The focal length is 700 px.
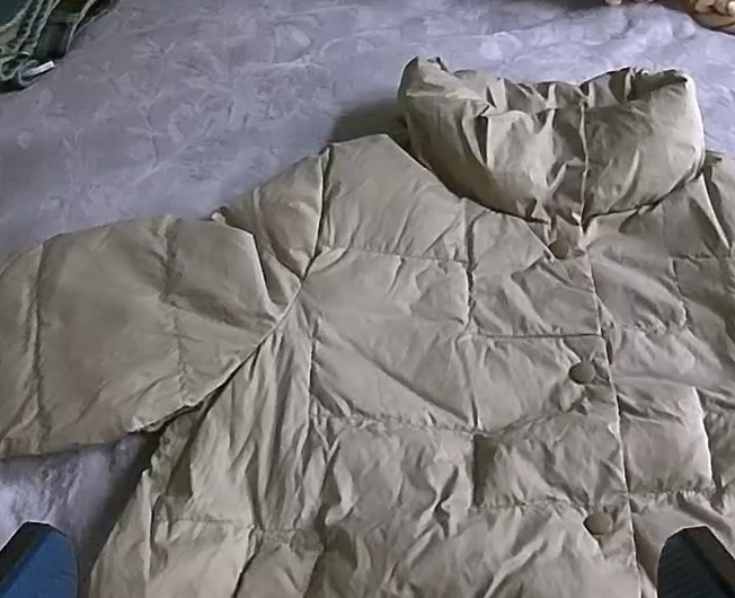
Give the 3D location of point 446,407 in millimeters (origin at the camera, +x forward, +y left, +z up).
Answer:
(401, -47, -63)

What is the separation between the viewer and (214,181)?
522 mm

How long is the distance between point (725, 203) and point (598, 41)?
0.823 ft

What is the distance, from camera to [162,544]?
339 mm

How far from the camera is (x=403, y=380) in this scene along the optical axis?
41.2cm

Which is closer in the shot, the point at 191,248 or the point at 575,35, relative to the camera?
the point at 191,248

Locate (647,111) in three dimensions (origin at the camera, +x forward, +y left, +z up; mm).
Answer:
(465, -204, 138)

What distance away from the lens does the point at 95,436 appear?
381mm

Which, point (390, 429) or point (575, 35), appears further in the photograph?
point (575, 35)

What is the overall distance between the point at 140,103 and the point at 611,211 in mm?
409

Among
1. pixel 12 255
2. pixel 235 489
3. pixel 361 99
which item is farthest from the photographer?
pixel 361 99

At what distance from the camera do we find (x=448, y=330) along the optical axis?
1.424 feet

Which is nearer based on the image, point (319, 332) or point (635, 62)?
point (319, 332)

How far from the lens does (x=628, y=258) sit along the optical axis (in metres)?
0.460

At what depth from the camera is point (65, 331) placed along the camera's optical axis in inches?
16.48

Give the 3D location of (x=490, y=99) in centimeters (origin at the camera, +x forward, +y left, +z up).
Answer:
(51.3, -9.5, 15.3)

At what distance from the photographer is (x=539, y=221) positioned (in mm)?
476

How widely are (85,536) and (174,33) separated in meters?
0.494

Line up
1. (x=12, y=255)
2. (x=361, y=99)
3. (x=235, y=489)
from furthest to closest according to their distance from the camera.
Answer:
(x=361, y=99) > (x=12, y=255) > (x=235, y=489)

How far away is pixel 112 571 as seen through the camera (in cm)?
32.4

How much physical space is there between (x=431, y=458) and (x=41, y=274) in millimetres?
291

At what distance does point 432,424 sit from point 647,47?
18.05 inches

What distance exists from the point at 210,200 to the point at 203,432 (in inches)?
7.74
